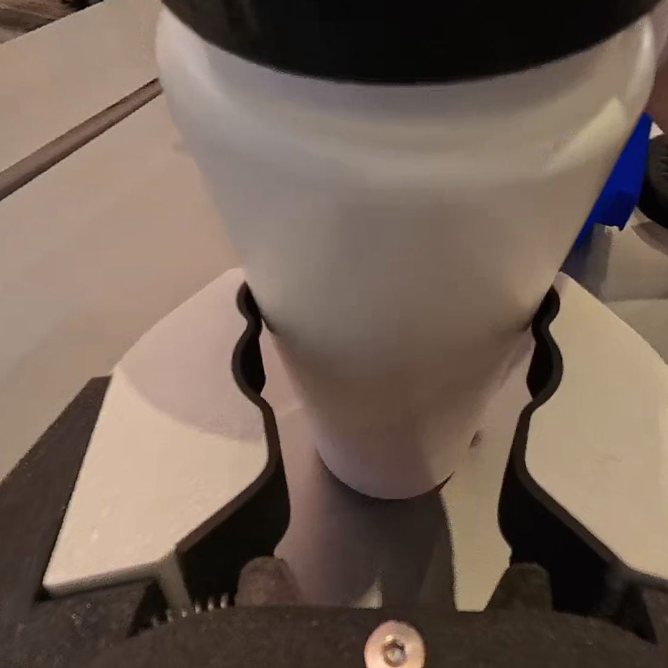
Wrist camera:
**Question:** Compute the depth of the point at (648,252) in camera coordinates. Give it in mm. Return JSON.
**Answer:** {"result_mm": 301}

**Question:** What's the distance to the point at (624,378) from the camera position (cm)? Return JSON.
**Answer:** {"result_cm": 8.5}

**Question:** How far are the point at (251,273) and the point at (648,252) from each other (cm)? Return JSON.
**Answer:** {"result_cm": 30.6}

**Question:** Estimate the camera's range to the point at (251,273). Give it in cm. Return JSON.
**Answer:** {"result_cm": 9.7}

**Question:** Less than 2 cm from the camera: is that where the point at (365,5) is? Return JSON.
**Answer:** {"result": false}

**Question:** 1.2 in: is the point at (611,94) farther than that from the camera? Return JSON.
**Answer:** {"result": true}

